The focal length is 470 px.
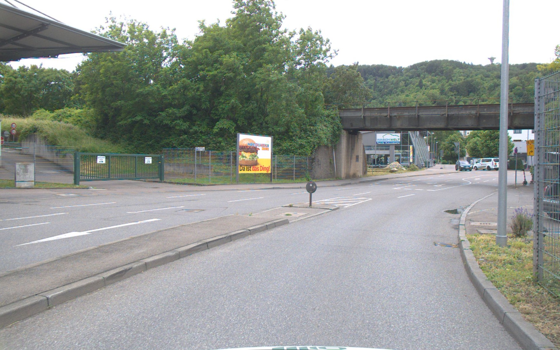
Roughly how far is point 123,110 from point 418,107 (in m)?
26.8

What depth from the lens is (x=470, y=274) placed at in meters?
7.32

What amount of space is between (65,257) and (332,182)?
33.1 meters

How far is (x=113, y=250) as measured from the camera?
7.66 m

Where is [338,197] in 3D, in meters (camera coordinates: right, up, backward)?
(2.65, -1.16, -23.05)

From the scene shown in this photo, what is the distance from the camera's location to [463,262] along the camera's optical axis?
813 centimetres

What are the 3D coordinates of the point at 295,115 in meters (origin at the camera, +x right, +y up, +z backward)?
(0.94, 4.73, -41.04)

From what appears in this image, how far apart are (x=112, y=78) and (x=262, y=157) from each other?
52.5 feet

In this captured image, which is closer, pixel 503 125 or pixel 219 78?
pixel 503 125

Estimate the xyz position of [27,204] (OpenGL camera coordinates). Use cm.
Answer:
(-946, -112, -1734)

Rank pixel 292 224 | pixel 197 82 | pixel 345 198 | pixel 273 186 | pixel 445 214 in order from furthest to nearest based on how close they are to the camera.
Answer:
pixel 197 82 → pixel 273 186 → pixel 345 198 → pixel 445 214 → pixel 292 224

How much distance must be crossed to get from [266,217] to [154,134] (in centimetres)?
3181

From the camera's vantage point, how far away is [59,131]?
4367cm

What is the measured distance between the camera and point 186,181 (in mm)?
30532

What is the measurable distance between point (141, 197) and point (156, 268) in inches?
574

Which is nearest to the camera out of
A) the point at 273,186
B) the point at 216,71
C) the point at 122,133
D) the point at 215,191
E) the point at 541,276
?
the point at 541,276

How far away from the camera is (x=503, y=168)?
8.78 metres

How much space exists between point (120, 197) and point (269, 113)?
25.0 metres

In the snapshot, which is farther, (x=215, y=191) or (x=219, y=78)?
(x=219, y=78)

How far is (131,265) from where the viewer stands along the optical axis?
6.64m

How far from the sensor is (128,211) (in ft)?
50.1

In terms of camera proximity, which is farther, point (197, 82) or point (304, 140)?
point (197, 82)

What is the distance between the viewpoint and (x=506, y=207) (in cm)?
880
